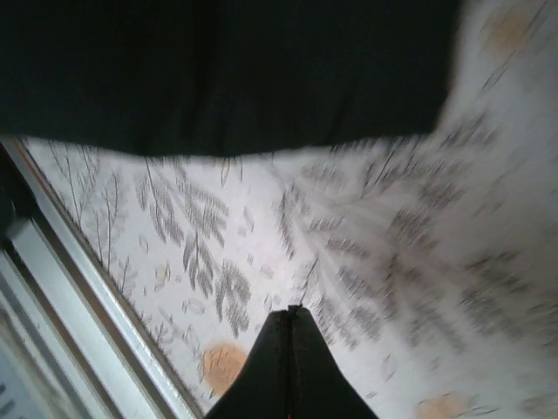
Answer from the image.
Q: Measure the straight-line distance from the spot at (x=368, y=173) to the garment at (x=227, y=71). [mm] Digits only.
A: 68
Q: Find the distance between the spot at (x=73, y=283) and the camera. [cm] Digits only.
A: 17.6
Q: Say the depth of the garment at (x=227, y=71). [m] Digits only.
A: 0.134
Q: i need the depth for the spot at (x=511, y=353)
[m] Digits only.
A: 0.122
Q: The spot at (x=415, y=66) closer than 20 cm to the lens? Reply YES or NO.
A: YES
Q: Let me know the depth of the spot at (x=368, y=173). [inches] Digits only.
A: 5.1
